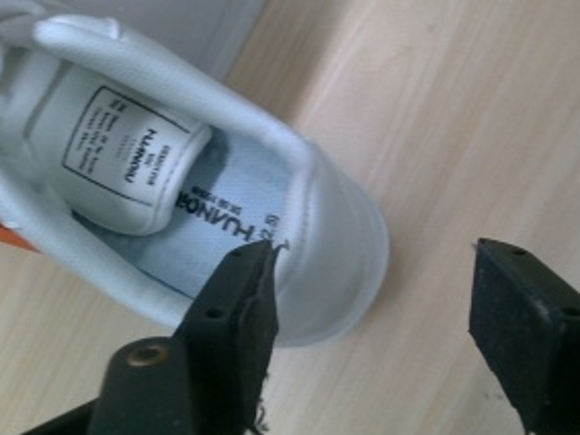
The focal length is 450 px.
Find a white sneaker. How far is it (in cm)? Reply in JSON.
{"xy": [134, 169], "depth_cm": 16.6}
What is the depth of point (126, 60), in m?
0.143
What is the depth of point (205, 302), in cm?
7.6
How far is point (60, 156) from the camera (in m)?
0.167
